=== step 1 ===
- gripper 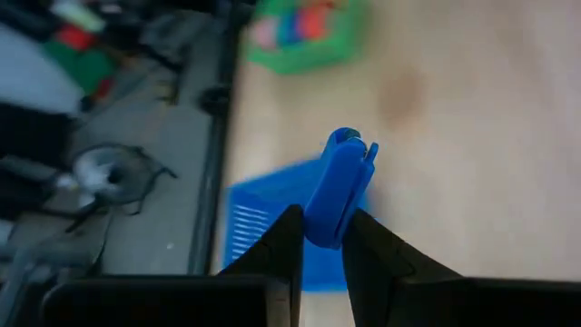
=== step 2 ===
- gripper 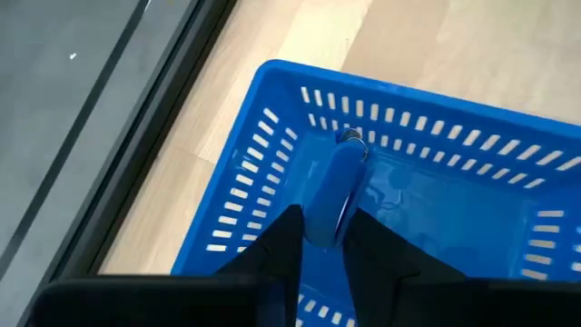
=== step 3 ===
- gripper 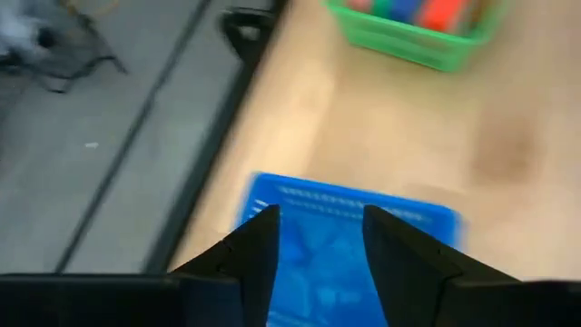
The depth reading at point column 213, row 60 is 165cm.
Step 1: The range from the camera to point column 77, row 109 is 417cm.
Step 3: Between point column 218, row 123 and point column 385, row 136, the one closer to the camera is point column 385, row 136.
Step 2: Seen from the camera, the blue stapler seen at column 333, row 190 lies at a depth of 9cm.
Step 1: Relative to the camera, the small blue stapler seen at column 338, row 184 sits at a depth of 9cm.
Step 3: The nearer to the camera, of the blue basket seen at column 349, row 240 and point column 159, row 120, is the blue basket seen at column 349, row 240.
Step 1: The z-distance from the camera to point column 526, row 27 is 25cm.
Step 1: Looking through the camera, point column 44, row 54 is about 378cm away.
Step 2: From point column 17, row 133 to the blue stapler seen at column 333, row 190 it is 174cm.
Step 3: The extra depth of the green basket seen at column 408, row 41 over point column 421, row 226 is 6cm.
